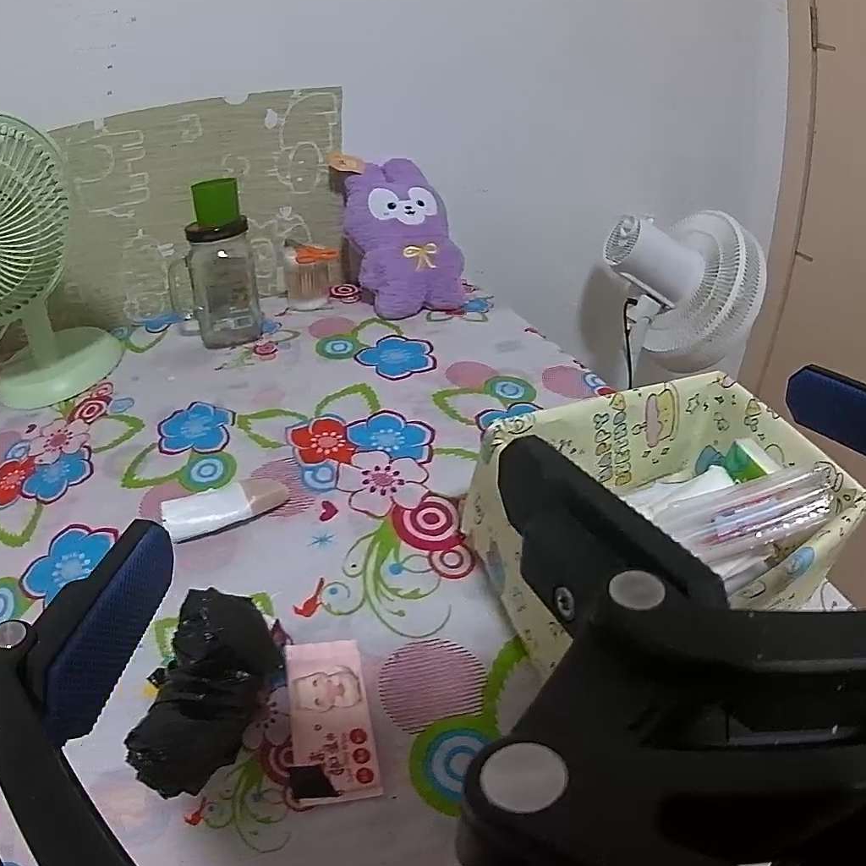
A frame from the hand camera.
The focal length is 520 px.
distance between the purple plush toy at [396, 226] and the yellow cartoon-print box at [640, 435] (millimetres) = 415
the purple plush toy grip opening (millimetres) = 117
